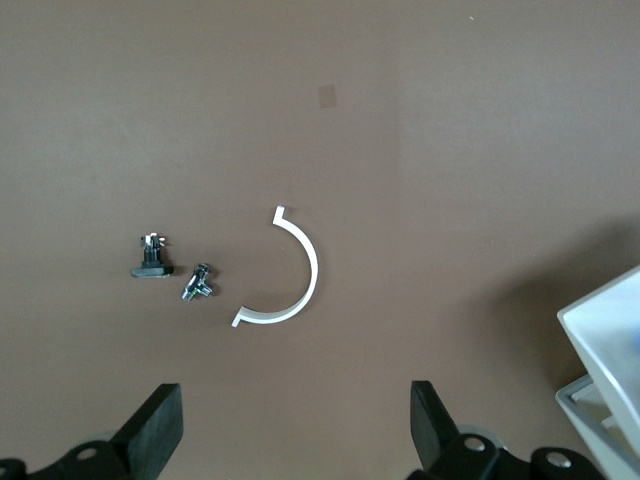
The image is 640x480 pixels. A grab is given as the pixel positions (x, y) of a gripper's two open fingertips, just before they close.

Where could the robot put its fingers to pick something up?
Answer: [[141, 235], [168, 279]]

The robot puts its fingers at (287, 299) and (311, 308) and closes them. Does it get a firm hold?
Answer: Yes

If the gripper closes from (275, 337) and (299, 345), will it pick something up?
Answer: No

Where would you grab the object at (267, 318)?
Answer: [[298, 288], [317, 295]]

